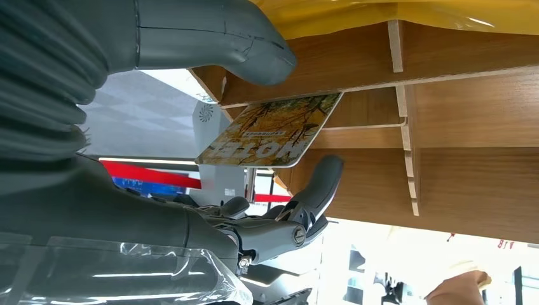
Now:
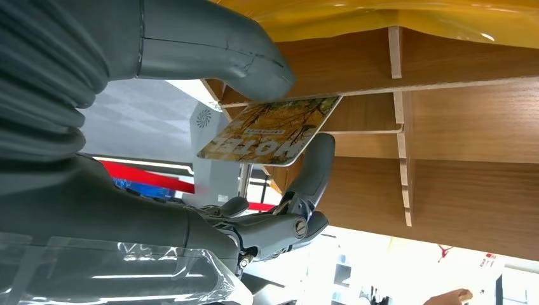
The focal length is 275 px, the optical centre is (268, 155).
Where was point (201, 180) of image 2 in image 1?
[207, 176]
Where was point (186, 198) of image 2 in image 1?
[193, 194]
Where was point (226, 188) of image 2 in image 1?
[233, 182]
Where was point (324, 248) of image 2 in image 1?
[337, 235]
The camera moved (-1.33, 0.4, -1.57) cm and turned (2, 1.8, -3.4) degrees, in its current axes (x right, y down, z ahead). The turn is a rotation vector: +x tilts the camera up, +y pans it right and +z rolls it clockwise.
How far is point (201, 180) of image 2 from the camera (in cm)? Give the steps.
Same point in image 1: (207, 176)
Lens distortion: small
With the camera's turn undone = (207, 176) rotated by (-2, -1.8, 3.4) degrees = (196, 182)
Parallax in x = 196 - 201 = -5 px, too small to triangulate
Depth ≈ 118.2 cm
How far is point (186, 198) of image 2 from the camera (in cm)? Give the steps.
Same point in image 1: (193, 194)
Lens distortion: small
With the camera's turn undone = (193, 194) rotated by (-2, -1.8, 3.4) degrees = (181, 199)
Parallax in x = 181 - 186 = -5 px, too small to triangulate
Depth ≈ 119.7 cm
